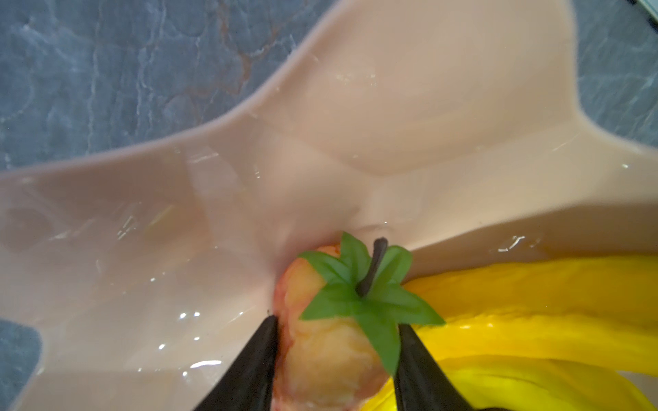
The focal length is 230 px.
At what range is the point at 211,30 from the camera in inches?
3.53

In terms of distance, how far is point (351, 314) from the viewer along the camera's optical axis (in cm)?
7.4

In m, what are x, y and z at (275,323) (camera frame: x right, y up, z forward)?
(-0.022, -0.045, 0.088)

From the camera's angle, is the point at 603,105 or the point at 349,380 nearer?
the point at 349,380

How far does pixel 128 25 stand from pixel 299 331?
0.408 feet

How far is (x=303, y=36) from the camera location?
0.294ft

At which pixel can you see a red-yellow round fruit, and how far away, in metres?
(320, 356), 0.070 metres

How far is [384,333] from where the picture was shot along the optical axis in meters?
0.07

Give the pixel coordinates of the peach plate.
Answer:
(391, 125)

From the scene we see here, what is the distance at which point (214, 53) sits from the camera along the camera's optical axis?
0.302ft

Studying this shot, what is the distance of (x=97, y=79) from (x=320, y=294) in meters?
0.12

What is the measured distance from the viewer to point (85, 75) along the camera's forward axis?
94 millimetres

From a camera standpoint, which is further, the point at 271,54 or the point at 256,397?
the point at 271,54

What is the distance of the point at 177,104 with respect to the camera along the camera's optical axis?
0.10 metres

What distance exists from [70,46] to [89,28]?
0.01 metres

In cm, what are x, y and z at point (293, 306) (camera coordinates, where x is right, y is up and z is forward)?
(-1.4, -3.6, 8.2)

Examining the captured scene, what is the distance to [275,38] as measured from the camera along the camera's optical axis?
0.296ft

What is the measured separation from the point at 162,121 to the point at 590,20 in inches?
6.94
